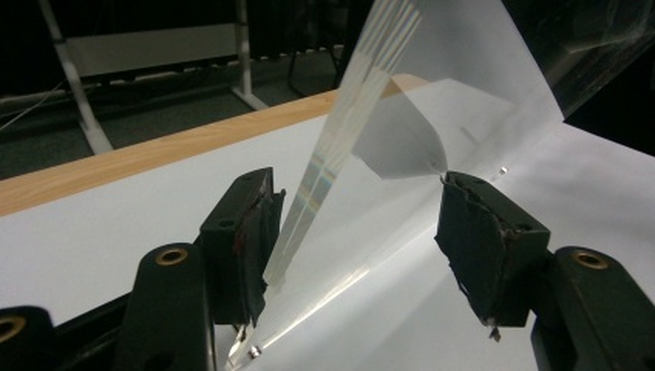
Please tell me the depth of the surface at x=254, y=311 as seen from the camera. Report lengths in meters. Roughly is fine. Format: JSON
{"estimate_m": 0.08}
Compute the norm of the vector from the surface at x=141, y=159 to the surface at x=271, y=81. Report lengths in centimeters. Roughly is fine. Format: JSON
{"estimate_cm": 188}
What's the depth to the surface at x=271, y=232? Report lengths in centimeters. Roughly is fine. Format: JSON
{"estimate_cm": 9}
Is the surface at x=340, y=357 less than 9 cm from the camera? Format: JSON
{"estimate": false}
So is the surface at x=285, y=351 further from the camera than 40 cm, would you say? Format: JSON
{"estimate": false}
